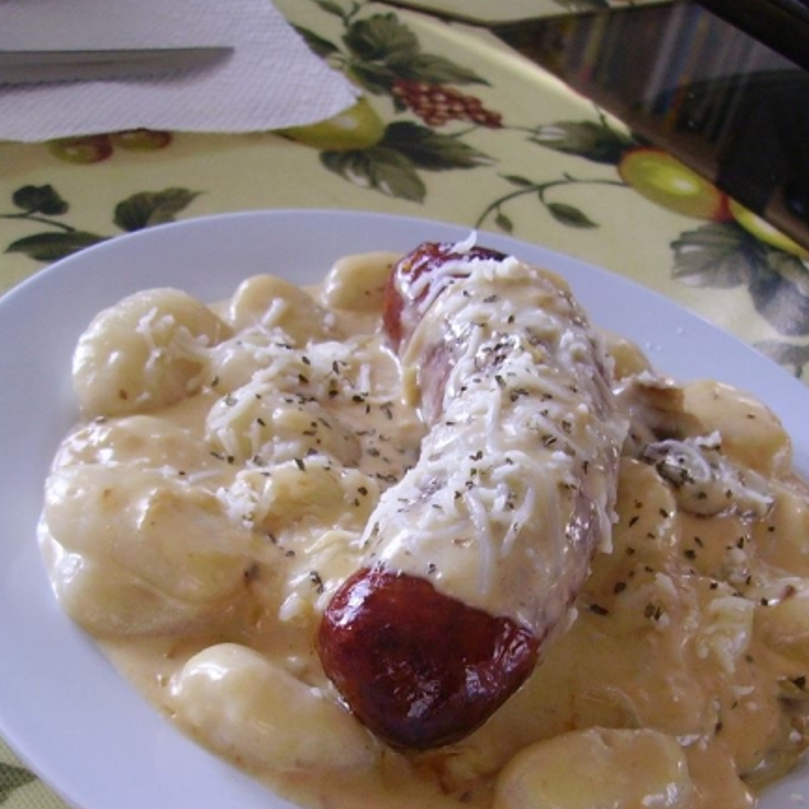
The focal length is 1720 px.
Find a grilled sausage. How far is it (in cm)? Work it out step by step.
Location: (475, 497)
Endpoints: (423, 748), (527, 266)
Apparent size = √((527 − 423)² + (748 − 266)²) = 493 px
Actual size ≈ 10.5 cm
Depth = focal length × actual size / apparent size = 1720 × 10.5 / 493 = 36.6 cm
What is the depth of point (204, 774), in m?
0.345
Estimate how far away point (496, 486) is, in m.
0.364
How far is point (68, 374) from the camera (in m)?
0.426
